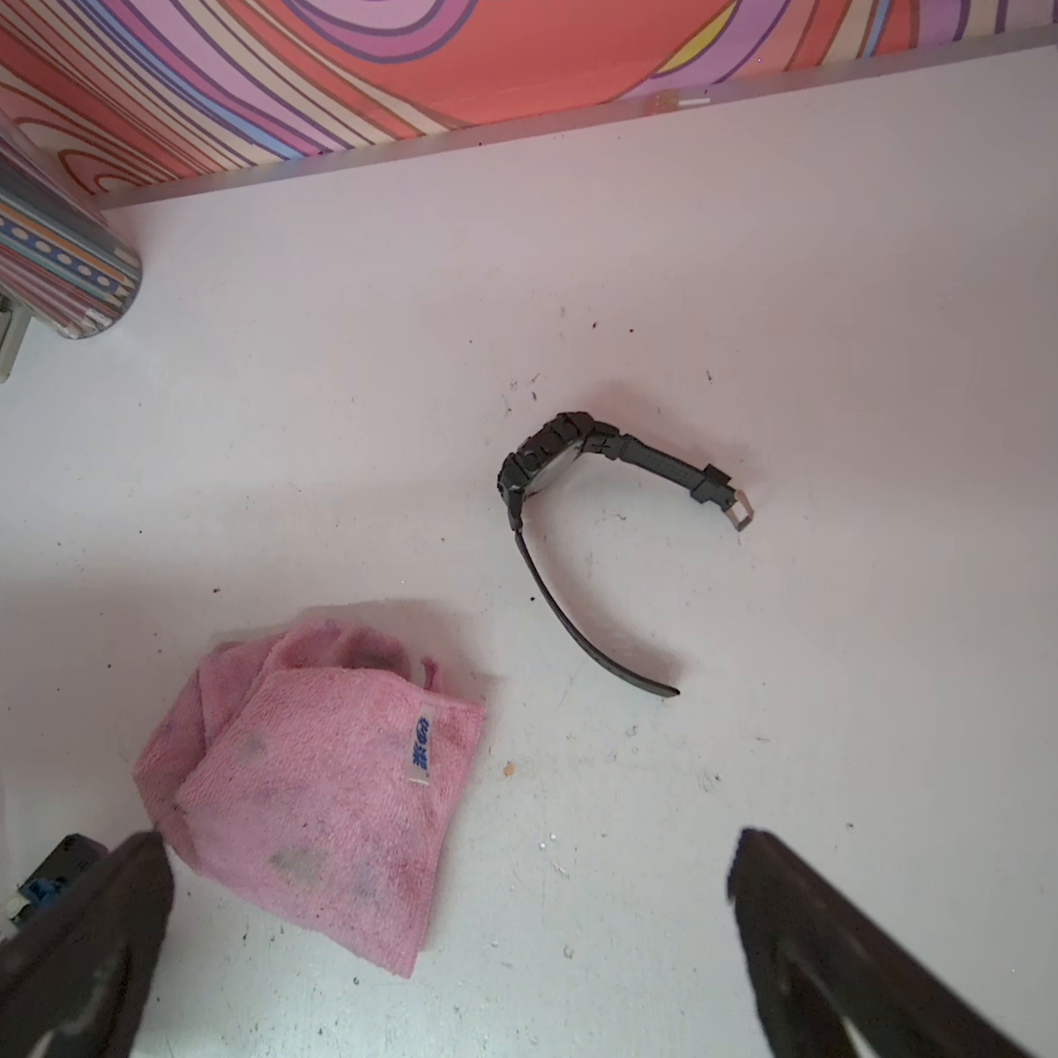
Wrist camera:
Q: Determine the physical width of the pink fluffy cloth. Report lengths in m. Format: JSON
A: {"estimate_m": 0.167}
